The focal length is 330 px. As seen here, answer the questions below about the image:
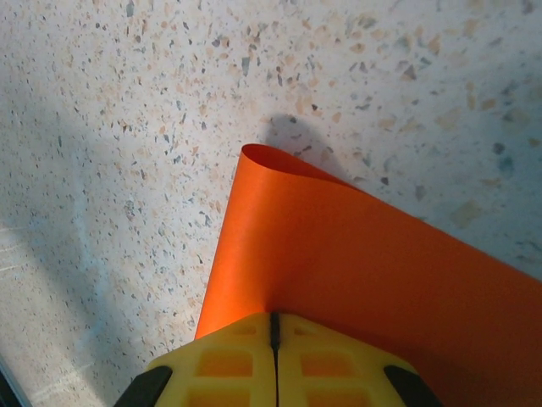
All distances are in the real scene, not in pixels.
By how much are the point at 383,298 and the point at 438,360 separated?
17mm

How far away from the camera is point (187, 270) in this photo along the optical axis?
117mm

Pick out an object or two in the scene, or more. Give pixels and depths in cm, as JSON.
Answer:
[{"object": "paper", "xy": [364, 254], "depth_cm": 7.1}]

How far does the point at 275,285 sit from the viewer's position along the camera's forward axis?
0.085 m

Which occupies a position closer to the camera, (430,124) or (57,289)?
(430,124)

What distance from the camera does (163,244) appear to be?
123 mm

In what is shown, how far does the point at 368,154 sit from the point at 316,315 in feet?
0.135

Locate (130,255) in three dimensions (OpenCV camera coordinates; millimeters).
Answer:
(-60, 21, 140)

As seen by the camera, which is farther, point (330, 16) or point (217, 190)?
point (217, 190)

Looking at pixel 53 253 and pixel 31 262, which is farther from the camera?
pixel 31 262

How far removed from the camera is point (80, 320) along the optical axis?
0.196 m

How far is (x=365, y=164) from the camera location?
6.9cm

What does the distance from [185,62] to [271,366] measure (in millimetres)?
84

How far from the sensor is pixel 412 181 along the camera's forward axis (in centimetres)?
6.4

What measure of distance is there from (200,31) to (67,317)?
202 mm

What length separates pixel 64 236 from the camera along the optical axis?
0.603ft

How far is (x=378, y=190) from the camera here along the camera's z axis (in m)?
0.069

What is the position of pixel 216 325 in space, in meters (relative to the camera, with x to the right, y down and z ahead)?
(-0.017, 0.036, 0.102)
